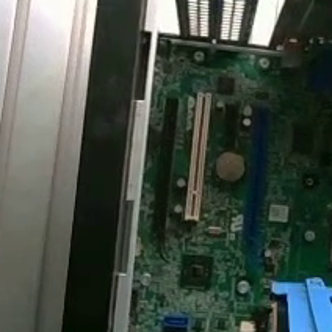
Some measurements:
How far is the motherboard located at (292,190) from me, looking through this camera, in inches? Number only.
16.6
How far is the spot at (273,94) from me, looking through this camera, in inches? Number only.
16.8
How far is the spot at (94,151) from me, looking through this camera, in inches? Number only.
10.8
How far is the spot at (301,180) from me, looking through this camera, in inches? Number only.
16.6
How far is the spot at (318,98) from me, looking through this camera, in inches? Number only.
16.7
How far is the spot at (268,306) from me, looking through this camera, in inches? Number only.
16.4
